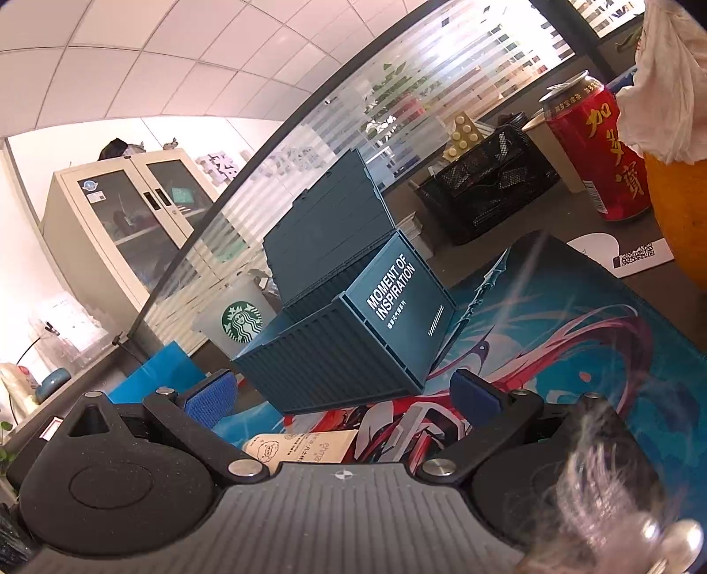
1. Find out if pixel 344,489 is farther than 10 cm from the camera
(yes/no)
no
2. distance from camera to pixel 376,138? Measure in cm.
53.7 cm
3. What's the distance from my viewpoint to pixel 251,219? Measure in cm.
68.7 cm
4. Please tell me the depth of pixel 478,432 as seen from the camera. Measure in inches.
2.7 in
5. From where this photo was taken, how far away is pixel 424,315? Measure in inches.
10.8 in
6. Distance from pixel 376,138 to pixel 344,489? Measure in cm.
57.8 cm
